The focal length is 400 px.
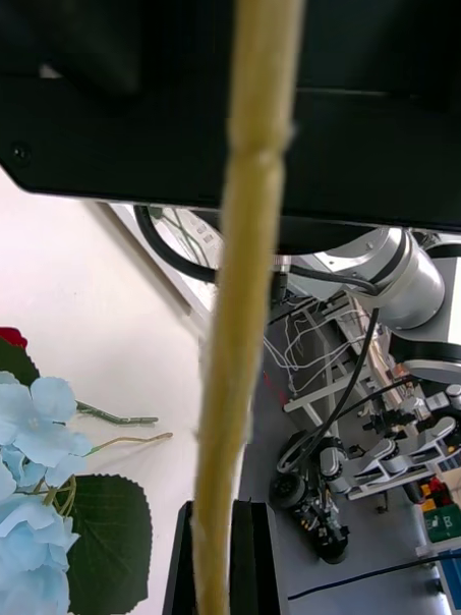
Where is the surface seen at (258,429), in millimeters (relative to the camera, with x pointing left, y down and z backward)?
(-177, 759, -2475)

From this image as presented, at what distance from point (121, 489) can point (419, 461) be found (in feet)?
7.563

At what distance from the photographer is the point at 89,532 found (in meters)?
0.271

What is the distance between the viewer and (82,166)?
72 mm

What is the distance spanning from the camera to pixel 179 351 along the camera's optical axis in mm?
625

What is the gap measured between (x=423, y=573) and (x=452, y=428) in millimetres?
2825

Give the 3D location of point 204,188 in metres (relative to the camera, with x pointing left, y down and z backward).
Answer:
(0.005, -0.021, -0.070)

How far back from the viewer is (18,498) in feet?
0.746

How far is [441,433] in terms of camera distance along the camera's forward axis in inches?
80.92

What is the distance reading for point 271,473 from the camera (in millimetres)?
2339

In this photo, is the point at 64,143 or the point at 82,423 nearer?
the point at 64,143

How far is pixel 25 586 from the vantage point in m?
0.228

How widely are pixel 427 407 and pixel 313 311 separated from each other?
102.56 inches

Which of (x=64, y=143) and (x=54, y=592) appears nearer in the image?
(x=64, y=143)

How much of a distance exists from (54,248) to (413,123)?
1.634 feet

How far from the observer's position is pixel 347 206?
70 mm

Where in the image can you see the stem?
(241,292)

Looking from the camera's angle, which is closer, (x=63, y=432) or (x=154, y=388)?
(x=63, y=432)
